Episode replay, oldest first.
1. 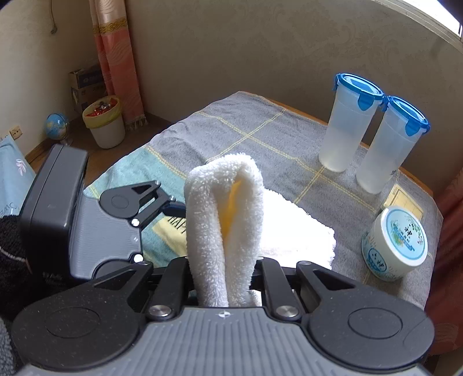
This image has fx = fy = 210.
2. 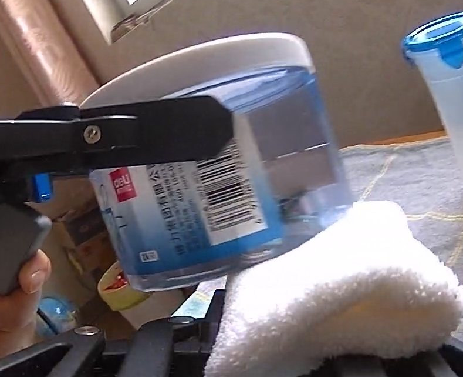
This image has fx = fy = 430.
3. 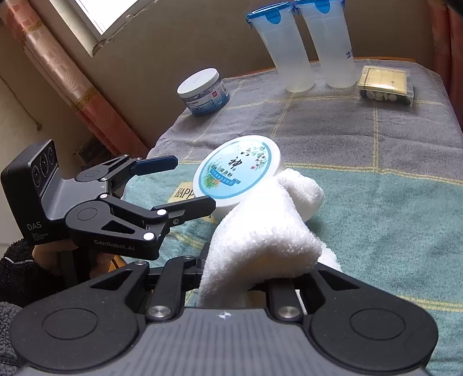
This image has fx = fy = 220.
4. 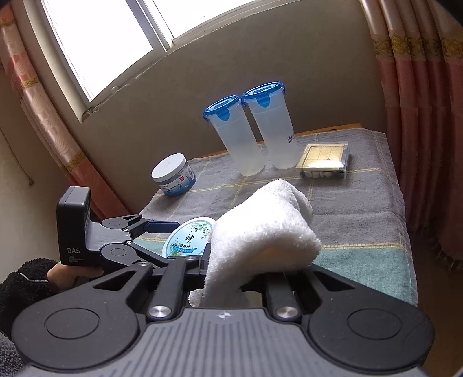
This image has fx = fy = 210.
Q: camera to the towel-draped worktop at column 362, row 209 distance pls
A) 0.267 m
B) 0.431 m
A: A
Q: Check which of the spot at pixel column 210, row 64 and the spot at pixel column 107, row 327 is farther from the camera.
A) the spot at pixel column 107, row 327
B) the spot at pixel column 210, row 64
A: B
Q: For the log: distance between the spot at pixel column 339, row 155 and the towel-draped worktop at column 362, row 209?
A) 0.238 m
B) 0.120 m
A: B
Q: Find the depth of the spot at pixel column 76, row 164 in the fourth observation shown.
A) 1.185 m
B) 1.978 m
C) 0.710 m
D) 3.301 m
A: A
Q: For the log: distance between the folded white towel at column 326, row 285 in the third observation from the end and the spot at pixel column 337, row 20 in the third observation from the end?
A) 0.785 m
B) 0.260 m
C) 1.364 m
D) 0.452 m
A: A
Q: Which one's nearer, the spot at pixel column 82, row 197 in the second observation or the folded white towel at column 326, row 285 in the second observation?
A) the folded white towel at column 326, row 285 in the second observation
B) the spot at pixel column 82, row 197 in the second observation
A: A
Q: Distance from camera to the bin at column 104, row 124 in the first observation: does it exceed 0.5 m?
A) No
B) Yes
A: B
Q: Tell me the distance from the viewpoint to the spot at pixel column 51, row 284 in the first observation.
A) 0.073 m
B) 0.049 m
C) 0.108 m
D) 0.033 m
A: C
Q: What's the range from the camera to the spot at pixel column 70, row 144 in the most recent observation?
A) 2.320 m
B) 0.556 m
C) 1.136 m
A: C
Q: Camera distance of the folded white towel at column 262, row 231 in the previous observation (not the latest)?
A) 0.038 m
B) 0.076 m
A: B
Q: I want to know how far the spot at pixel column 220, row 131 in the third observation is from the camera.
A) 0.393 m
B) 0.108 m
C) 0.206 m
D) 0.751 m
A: A
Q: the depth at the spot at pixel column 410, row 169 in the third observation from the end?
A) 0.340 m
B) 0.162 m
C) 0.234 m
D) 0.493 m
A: D
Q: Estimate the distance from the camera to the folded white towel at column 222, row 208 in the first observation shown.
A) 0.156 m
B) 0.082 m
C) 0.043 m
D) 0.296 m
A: B
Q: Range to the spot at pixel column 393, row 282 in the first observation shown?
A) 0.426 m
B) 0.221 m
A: B
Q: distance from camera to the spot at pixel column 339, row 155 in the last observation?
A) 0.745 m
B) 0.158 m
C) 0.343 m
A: C
